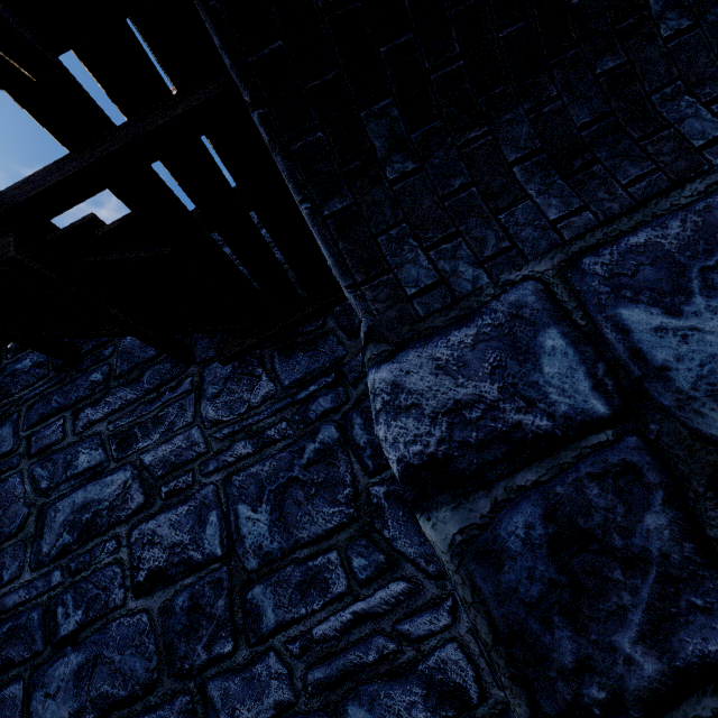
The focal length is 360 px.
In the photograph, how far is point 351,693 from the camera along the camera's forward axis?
94.0 inches

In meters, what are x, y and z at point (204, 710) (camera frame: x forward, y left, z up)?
(2.53, 1.09, -2.48)

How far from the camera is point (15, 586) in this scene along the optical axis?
319 centimetres

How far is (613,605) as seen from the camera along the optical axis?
1034 mm

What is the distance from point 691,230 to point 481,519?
1376mm

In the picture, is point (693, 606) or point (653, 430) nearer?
point (693, 606)

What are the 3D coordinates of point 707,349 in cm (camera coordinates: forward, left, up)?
(123, -119, 3)

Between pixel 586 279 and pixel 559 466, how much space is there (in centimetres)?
74

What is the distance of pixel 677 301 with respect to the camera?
1310mm

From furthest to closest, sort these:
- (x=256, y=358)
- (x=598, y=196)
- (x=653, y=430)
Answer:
(x=256, y=358), (x=598, y=196), (x=653, y=430)

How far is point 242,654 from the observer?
2609 mm

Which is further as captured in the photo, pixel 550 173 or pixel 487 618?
pixel 550 173

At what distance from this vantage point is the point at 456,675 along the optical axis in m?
2.31

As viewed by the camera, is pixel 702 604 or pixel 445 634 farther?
pixel 445 634

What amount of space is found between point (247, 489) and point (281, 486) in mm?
306

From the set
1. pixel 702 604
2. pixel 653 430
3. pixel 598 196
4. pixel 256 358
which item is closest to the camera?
pixel 702 604

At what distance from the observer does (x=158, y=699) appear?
103 inches

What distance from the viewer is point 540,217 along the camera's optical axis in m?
1.54

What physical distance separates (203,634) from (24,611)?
1741 millimetres

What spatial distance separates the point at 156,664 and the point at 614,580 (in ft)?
10.7

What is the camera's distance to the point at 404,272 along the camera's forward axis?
1.58m

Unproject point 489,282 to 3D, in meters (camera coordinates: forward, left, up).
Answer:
(1.50, -0.55, 0.32)

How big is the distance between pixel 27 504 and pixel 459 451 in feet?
14.2
